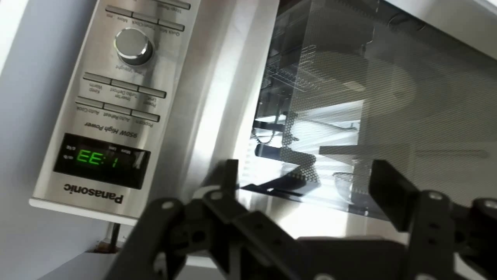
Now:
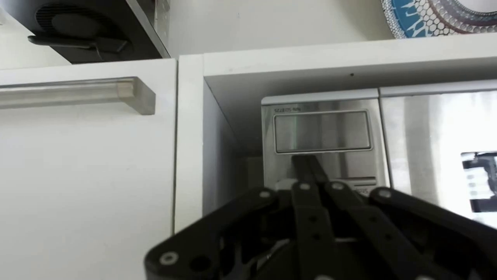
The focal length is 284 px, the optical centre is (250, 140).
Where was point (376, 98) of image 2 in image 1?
out of view
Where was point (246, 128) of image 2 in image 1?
out of view
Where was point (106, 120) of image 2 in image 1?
out of view
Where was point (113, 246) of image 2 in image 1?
out of view
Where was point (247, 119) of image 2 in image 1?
out of view
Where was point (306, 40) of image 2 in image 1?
out of view
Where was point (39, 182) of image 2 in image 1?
out of view
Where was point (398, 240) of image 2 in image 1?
on the gripper
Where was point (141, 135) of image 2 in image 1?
out of view
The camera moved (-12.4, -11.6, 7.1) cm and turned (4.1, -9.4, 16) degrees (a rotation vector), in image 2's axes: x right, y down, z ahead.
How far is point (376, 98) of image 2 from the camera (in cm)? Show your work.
In image 1: out of view, so can't triangulate
Depth ≈ 20.9 cm
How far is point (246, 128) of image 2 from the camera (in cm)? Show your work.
In image 1: out of view, so can't triangulate
Depth ≈ 33.8 cm
